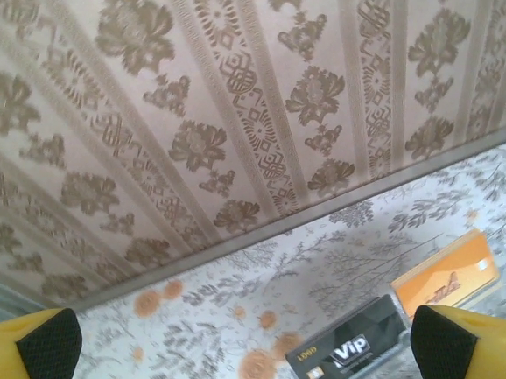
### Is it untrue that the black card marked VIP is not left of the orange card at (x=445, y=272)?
yes

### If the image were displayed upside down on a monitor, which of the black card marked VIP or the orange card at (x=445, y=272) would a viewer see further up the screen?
the black card marked VIP

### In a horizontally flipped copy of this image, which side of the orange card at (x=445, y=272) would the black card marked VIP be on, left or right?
right

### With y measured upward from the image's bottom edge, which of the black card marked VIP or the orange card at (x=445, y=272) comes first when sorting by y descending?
the orange card

